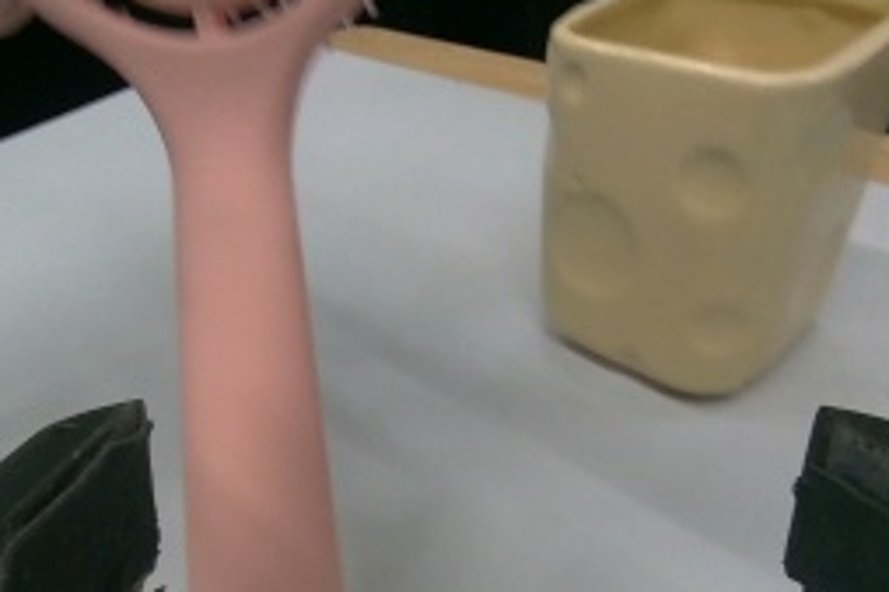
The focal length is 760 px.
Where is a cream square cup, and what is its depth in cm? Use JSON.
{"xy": [722, 78], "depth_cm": 18.6}
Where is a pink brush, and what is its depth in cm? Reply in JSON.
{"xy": [208, 43], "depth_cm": 11.3}
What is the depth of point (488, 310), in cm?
30.7
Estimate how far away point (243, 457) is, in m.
0.124
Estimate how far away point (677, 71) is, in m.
0.192
